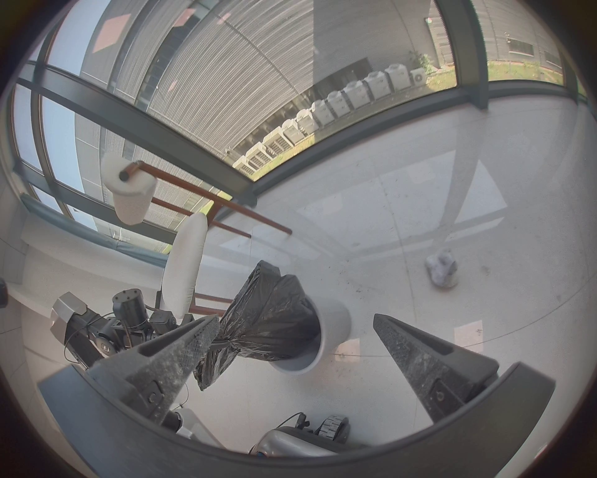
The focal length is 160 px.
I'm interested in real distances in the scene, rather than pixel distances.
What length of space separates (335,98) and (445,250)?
77.4 cm

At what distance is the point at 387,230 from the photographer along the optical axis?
534 millimetres

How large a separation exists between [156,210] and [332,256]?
62.66 inches

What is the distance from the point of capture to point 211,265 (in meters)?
1.226

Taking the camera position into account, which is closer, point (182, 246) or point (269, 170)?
point (182, 246)

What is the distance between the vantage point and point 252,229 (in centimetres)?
103.2

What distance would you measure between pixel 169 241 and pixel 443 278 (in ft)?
7.518

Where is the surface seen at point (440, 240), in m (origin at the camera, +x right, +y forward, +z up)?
(0.457, 0.411, 0.000)

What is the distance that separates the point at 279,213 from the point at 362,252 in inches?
20.76

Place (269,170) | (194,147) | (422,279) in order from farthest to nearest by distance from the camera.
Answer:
(269,170), (194,147), (422,279)

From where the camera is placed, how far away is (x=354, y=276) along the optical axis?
21.96 inches

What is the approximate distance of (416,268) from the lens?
43.8 cm

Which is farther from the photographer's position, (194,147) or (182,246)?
(194,147)

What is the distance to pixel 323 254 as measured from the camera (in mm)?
664

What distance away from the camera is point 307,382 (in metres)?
0.500

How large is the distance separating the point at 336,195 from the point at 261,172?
0.597 meters

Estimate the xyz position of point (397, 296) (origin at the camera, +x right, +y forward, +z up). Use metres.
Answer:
(0.316, 0.448, -0.179)

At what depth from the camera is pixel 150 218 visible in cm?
127.3

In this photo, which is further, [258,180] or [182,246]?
[258,180]

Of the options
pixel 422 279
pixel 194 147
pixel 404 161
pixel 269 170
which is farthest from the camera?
pixel 269 170

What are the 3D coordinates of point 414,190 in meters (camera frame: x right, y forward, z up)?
(0.435, 0.510, 0.186)

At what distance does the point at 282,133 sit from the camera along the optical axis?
780 mm

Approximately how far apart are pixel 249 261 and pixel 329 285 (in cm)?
53.5
